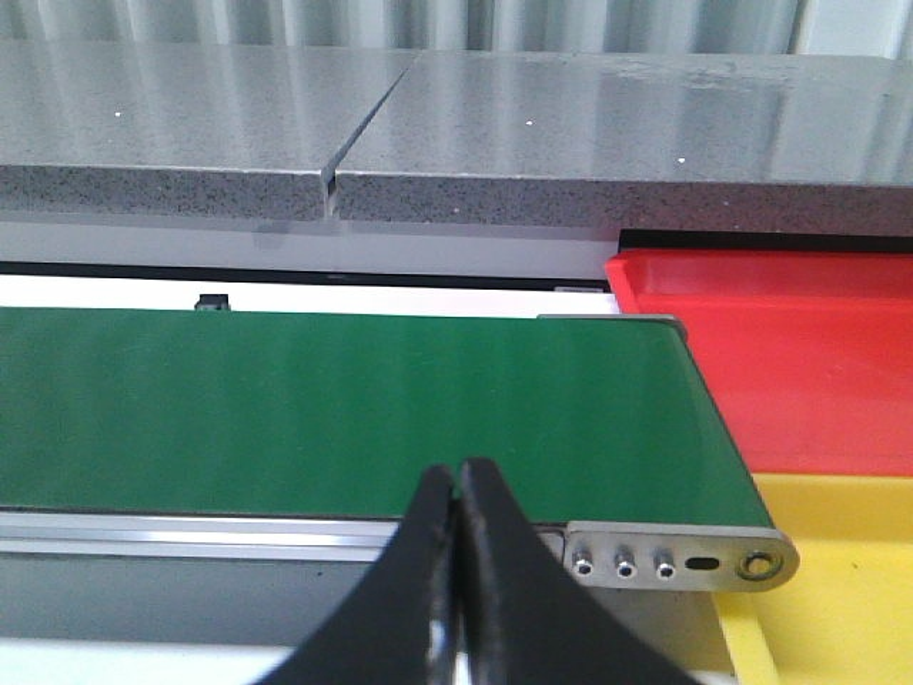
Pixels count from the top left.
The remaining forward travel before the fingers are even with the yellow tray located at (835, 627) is 0.133 meters.
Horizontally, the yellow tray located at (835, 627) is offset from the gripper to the right.
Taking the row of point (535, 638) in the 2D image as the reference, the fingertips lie above it.
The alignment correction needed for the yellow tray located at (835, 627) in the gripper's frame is 0.154 meters right and 0.148 meters down.
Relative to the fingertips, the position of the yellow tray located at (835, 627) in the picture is lower.
